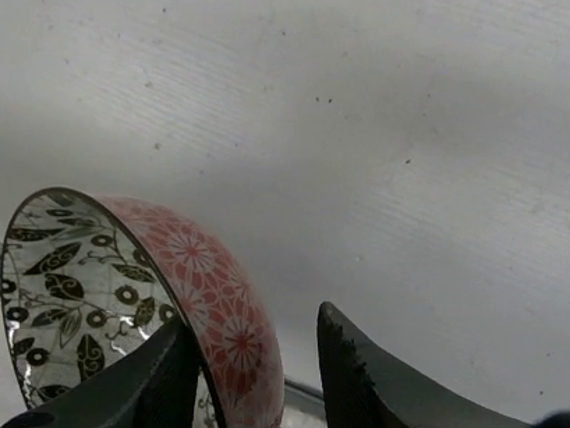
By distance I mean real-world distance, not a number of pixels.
Q: distance the spot at (552, 407) and the spot at (461, 329)
Roughly is fine.
A: around 68 millimetres
Q: distance the spot at (153, 260) and the spot at (92, 381)
Roughly is fine.
A: around 41 millimetres
Q: distance the spot at (565, 147) and the spot at (70, 127)
Roughly is fine.
A: around 281 millimetres
Q: For this image, determine the depth of the spot at (153, 260). Roughly is fine.
A: around 129 millimetres
Q: I want to know how far the spot at (565, 147) is from the camera. Roughly is fine.
A: around 269 millimetres
Q: hey which is further back, the spot at (365, 409) or the spot at (552, 407)
A: the spot at (552, 407)
Q: i need the depth for the spot at (70, 127)
Roughly is fine.
A: around 342 millimetres
